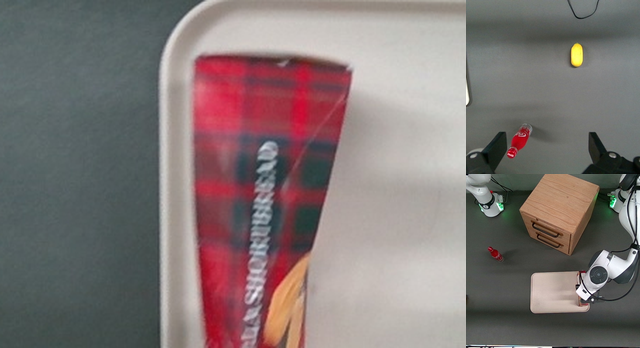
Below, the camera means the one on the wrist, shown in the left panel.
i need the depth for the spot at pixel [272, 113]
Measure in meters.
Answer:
0.136 m
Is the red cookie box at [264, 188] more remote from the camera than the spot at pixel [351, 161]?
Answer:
nope
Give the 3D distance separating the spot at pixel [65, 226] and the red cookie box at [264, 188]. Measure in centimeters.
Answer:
14.4 cm
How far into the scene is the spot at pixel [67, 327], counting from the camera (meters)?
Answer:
0.257 m
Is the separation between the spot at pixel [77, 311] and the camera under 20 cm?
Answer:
nope
